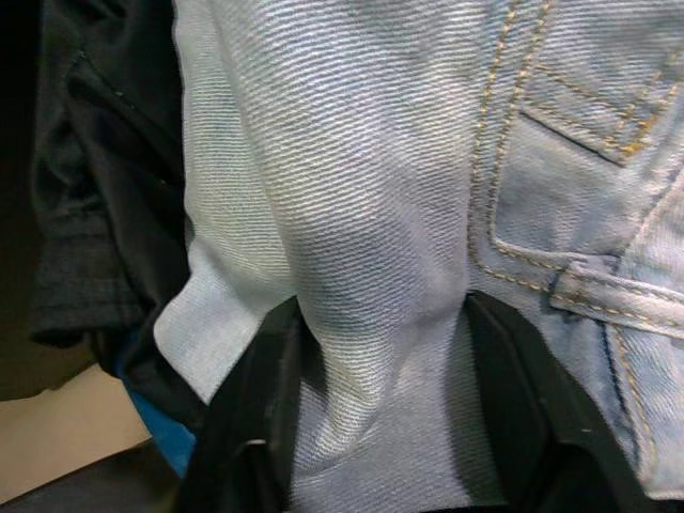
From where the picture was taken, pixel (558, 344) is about 101mm away.
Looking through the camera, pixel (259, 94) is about 73mm away.
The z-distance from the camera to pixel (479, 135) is 86mm.
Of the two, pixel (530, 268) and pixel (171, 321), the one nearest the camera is pixel (530, 268).
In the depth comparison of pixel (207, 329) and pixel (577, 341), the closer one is pixel (577, 341).
